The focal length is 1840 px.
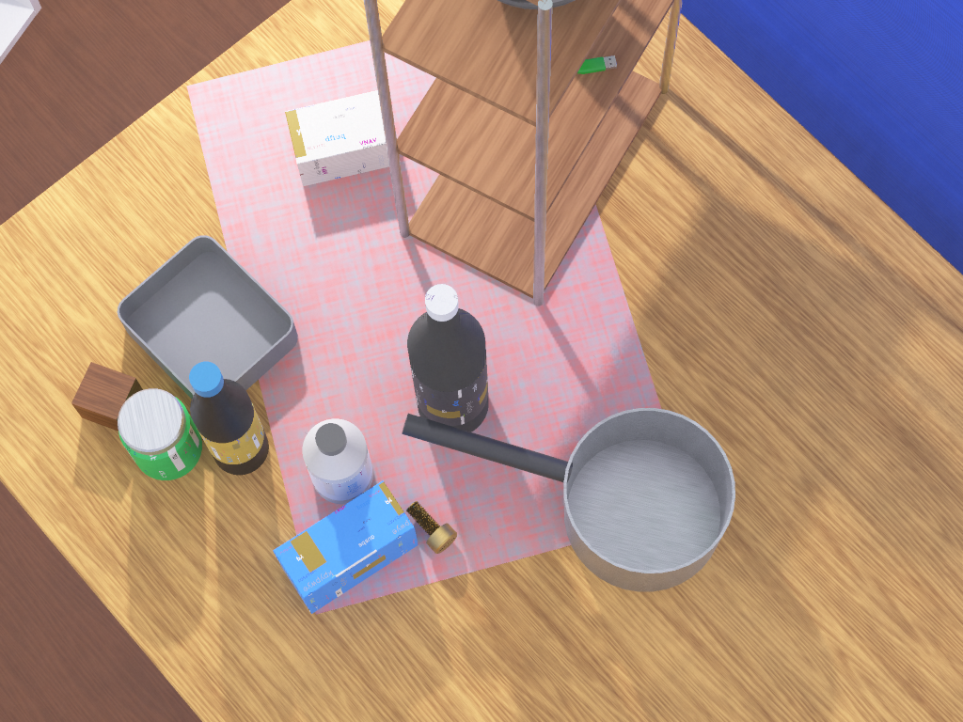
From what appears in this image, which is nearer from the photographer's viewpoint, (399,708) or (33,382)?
(399,708)

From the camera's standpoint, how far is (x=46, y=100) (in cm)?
313.3

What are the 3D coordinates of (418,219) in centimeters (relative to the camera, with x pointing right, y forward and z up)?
(-6.9, 201.5, 15.5)

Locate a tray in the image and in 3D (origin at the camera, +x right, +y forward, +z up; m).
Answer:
(207, 317), at (-0.297, 1.987, 0.047)

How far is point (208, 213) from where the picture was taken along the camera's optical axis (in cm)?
203.2

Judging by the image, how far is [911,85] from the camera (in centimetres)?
196.8

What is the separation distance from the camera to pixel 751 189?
79.86 inches

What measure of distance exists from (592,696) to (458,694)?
13.5 cm

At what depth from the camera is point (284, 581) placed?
1.891m

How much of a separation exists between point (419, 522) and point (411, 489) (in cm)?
4.5

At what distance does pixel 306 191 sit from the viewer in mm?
2038

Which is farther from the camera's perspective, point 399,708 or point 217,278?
point 217,278

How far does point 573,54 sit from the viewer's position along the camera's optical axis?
1.618 meters

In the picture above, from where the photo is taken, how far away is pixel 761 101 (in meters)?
2.065

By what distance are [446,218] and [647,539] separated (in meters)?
0.418

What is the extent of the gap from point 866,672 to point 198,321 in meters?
0.791

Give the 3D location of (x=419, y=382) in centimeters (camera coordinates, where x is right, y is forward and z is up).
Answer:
(-6.1, 180.5, -2.1)

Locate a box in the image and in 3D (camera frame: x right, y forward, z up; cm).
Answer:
(347, 546), at (-13.3, 182.4, -18.5)
